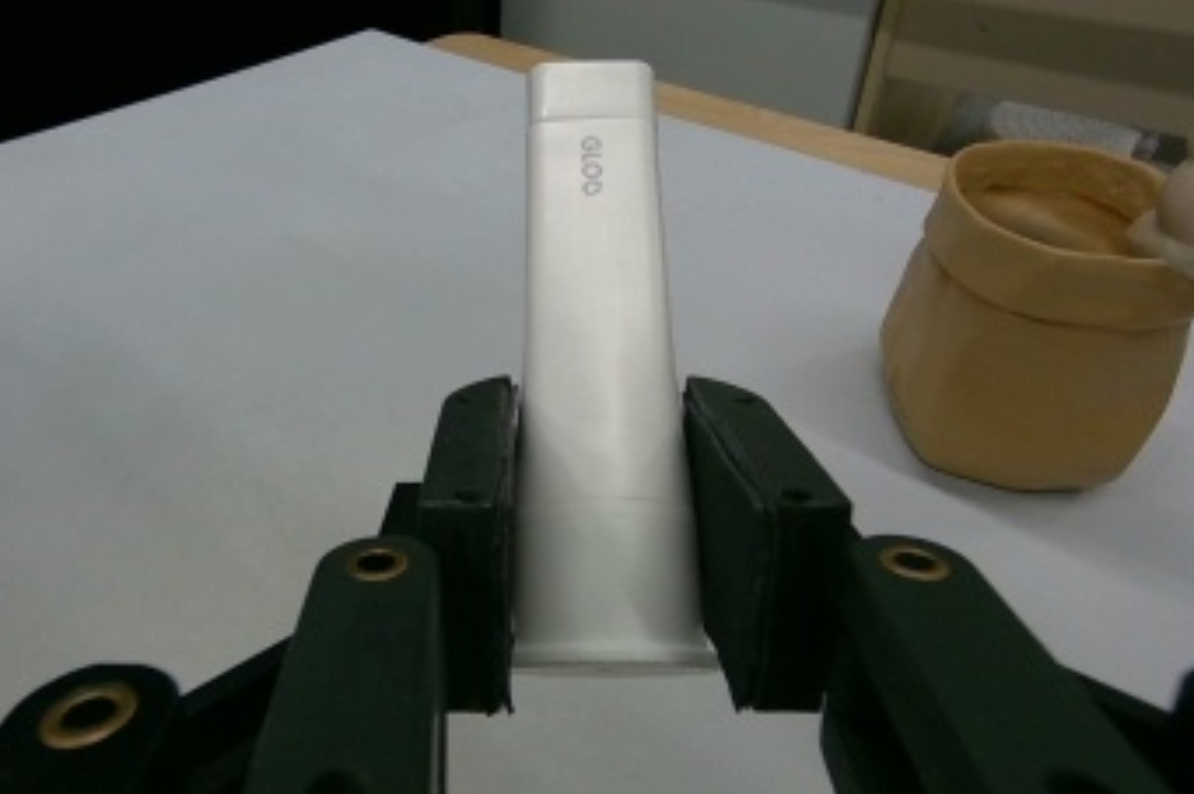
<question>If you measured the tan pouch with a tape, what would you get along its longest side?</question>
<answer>About 4.1 inches</answer>
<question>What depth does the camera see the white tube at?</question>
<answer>About 3.0 inches</answer>
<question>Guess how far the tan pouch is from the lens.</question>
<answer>About 7.6 inches</answer>
